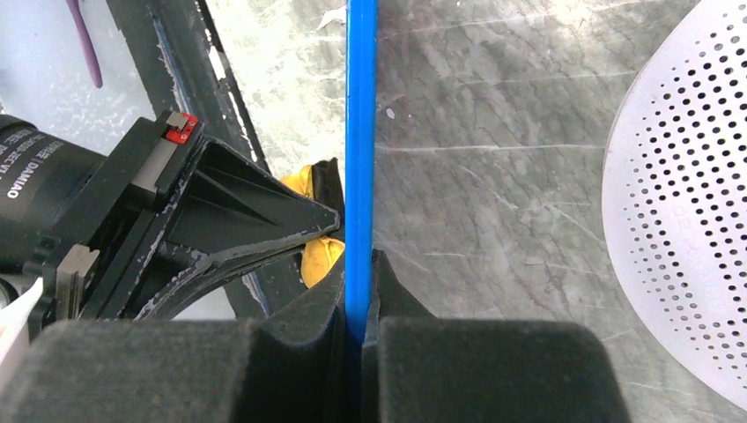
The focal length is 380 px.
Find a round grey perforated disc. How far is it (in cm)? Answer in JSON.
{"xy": [676, 167], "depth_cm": 14.7}
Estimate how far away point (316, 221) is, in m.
0.207
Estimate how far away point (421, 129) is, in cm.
26.7
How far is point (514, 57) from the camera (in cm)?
22.8
